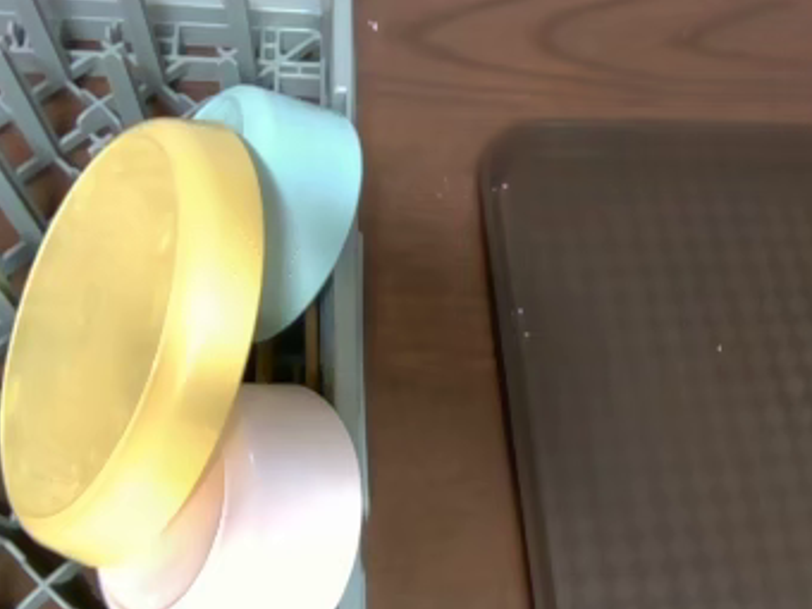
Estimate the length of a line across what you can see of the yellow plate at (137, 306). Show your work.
Physical span ≈ 16.2 cm
Edges: (66, 555), (195, 122)
Apparent span = √((195 - 66)² + (555 - 122)²) = 452 px
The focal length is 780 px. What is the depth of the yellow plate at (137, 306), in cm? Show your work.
Depth = focal length × physical span / apparent span = 780 × 16.2 / 452 = 28.0 cm
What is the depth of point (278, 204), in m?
0.314
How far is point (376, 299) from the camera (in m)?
0.438
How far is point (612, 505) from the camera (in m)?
0.414
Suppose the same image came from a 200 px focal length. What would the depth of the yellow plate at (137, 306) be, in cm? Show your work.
Depth = focal length × physical span / apparent span = 200 × 16.2 / 452 = 7.2 cm
